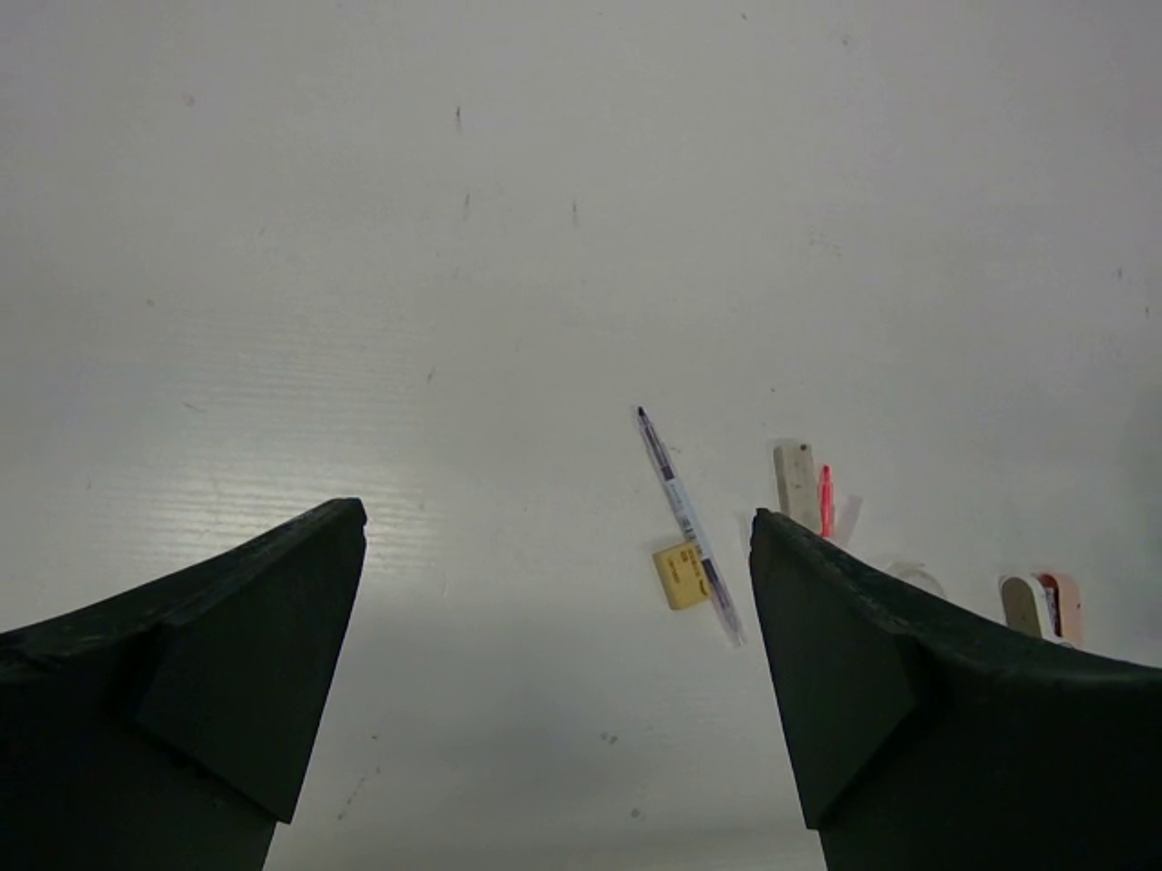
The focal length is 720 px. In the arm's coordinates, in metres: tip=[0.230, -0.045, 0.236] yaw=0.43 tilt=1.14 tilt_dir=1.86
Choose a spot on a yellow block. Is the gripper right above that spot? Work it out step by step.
Yellow block: pixel (679, 567)
Where the gripper would land: (443, 574)
Error right in the image ≈ 0.126 m
Error up in the image ≈ 0.006 m
Image right, in the arm's axes = (cos(yaw), sin(yaw)) = (cos(0.43), sin(0.43)) = (0.909, 0.417)
Image up, in the arm's axes = (-sin(yaw), cos(yaw)) = (-0.417, 0.909)
Move = error right * image right + error up * image up = 0.126 * (0.909, 0.417) + 0.006 * (-0.417, 0.909) = (0.112, 0.058) m
Goal = tip + move = (0.230, -0.045) + (0.112, 0.058) = (0.342, 0.013) m
Length of the move = sqrt(0.112^2 + 0.058^2) = 0.126 m
Lined up (within 0.02 m)? 0.126 >= 0.02, so no
